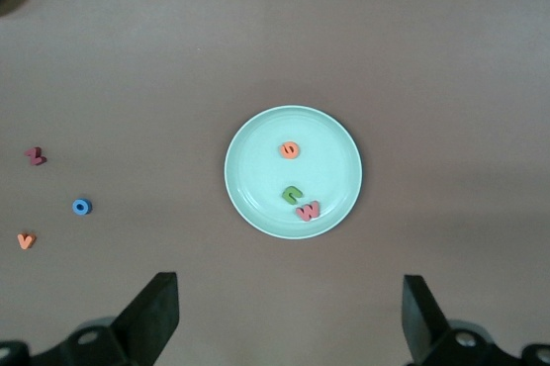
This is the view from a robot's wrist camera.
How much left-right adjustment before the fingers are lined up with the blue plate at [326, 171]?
It comes to 26mm to the right.
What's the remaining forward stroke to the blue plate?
404mm ahead.
